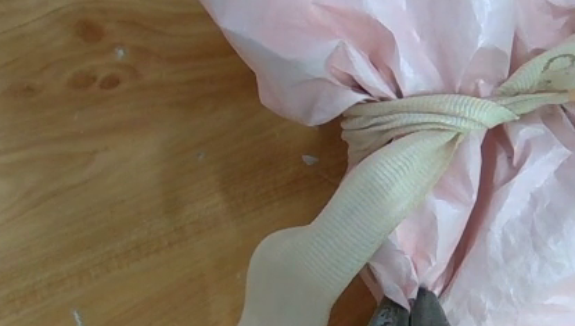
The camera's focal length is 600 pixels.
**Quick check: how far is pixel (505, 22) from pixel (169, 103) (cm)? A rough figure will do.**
about 8 centimeters

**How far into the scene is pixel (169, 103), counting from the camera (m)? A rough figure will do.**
about 0.15 meters

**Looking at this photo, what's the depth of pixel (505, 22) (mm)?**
about 115 millimeters

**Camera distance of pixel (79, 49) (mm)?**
about 146 millimeters

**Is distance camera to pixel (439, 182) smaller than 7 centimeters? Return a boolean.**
false

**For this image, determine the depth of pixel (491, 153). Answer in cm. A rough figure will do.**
about 12 centimeters

